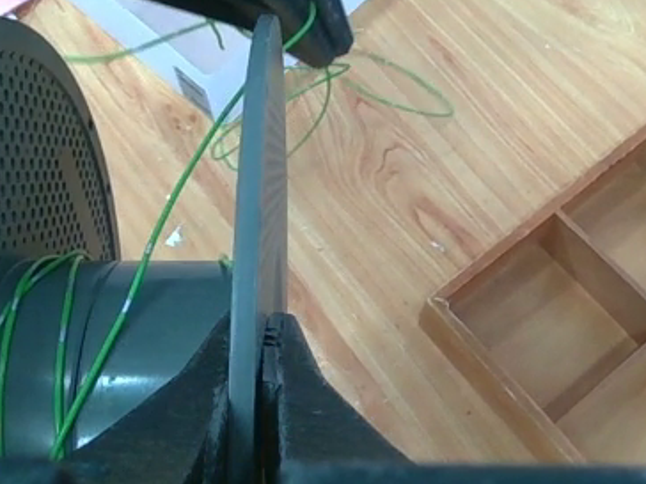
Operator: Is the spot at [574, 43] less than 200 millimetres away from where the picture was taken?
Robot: no
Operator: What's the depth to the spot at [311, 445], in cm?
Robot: Around 8.3 centimetres.
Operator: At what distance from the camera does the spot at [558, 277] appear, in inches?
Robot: Somewhere near 17.7 inches.
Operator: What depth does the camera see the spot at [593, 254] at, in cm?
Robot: The spot at [593, 254] sits about 41.2 centimetres away.
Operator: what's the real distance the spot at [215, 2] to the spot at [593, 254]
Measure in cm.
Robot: Somewhere around 26.1 centimetres.
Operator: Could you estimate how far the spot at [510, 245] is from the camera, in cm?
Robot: Somewhere near 40.9 centimetres.
